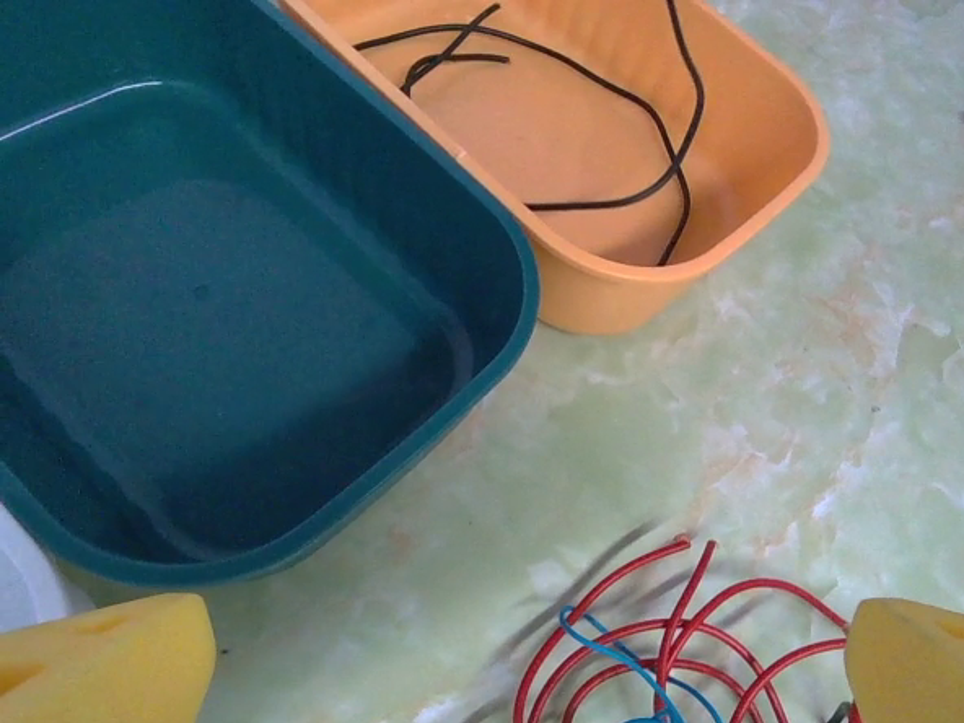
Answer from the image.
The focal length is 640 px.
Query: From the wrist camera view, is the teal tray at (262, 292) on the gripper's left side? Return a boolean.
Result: True
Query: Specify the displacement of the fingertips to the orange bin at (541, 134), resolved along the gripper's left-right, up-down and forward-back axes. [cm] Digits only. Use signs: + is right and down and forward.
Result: 0.4, -2.7, 28.2
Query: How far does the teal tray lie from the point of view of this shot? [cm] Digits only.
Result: 25.9
